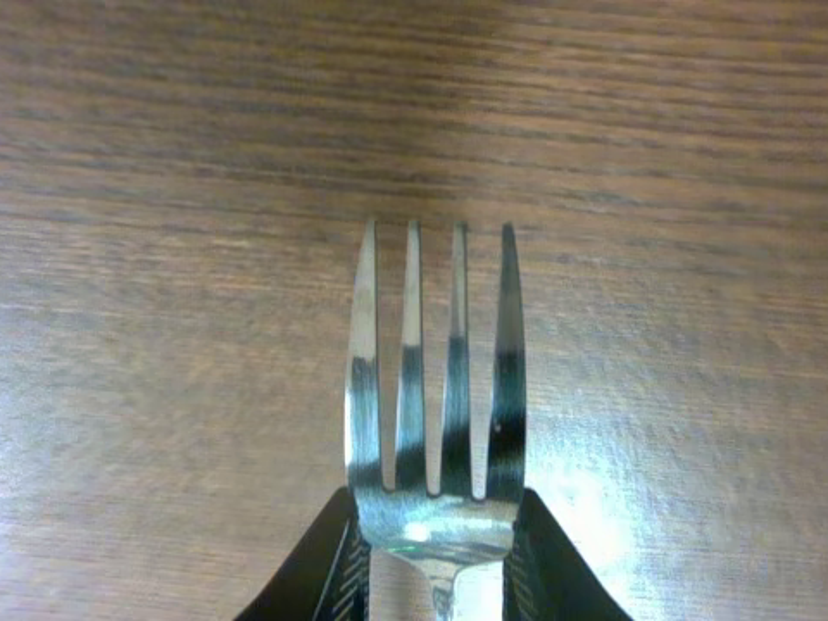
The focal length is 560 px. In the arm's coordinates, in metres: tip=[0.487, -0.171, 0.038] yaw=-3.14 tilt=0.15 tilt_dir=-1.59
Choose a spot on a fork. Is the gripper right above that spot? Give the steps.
Fork: at (445, 528)
Spot straight below the gripper: (430, 513)
Gap right in the picture: about 0.002 m
Gap up in the picture: about -0.001 m
Picture right, in the arm's axes = (cos(yaw), sin(yaw)) = (cos(-3.14), sin(-3.14)) = (-1.000, -0.002)
Picture up, in the arm's axes = (-sin(yaw), cos(yaw)) = (0.002, -1.000)
Move = gap right * picture right + gap up * picture up = 0.002 * (-1.000, -0.002) + (-0.001) * (0.002, -1.000) = (-0.002, 0.001) m
New position = tip + move = (0.487, -0.171) + (-0.002, 0.001) = (0.485, -0.170) m
Length of the move = sqrt((-0.002)^2 + 0.001^2) = 0.002 m
Lined up (within 0.02 m)? 0.002 < 0.02, so yes
